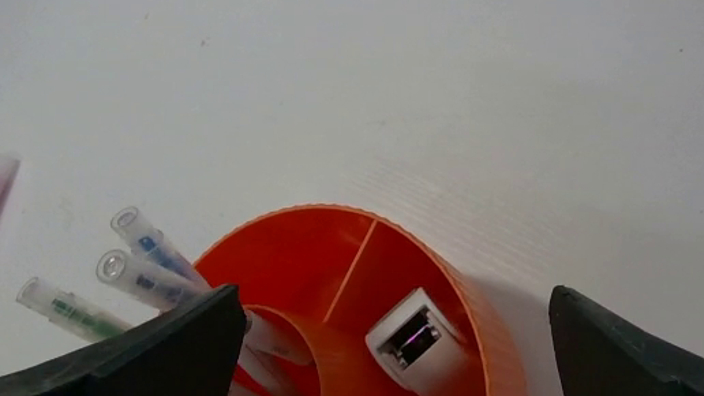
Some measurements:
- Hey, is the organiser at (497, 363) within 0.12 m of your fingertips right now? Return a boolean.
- True
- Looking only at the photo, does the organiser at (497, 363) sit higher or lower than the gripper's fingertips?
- Lower
